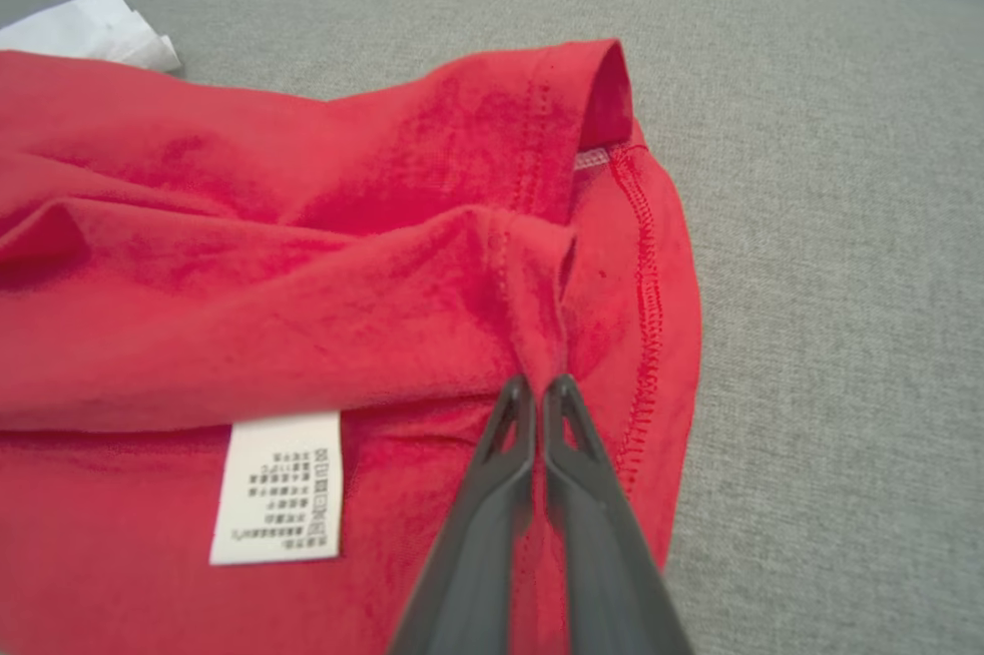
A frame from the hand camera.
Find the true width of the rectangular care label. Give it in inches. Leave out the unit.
1
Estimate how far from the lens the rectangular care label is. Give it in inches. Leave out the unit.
4
